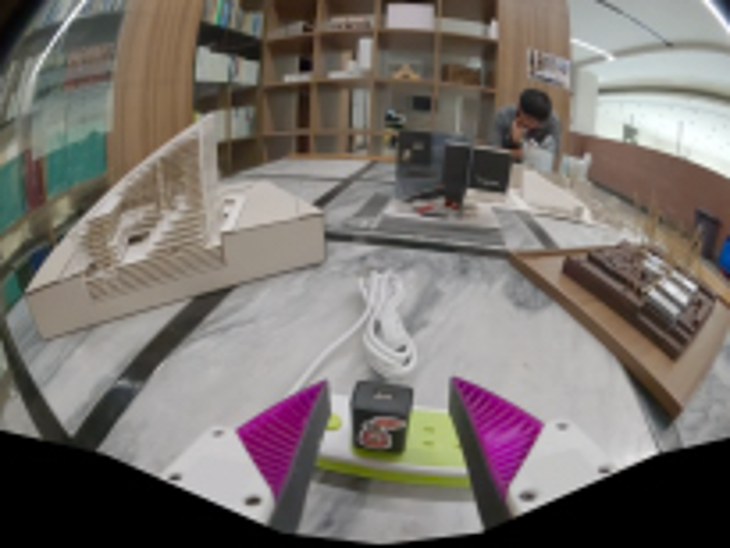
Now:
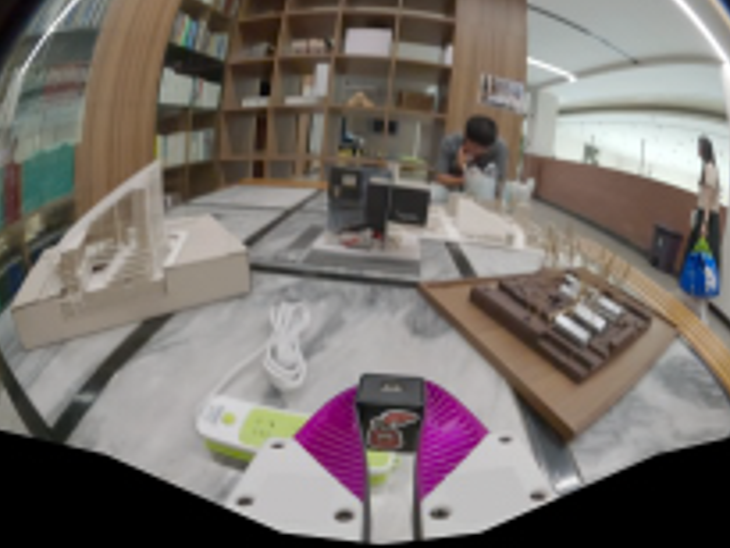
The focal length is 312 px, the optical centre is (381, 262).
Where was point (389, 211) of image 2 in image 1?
[470, 176]
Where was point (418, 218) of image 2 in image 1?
[500, 184]
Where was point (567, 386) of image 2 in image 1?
[666, 362]
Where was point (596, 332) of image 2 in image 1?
[682, 308]
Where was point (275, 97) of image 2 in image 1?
[318, 72]
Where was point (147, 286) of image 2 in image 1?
[200, 255]
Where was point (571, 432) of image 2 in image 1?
[678, 407]
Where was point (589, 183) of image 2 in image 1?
[632, 163]
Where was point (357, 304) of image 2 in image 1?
[450, 274]
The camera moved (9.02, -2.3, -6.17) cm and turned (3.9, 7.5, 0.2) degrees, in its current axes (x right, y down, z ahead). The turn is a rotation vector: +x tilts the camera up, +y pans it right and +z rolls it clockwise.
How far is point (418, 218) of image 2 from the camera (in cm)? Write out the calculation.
In image 1: (500, 184)
Lens distortion: too large to triangulate
Depth ≈ 76.4 cm
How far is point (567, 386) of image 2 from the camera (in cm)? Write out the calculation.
In image 1: (666, 362)
Lens distortion: too large to triangulate
Depth ≈ 37.4 cm
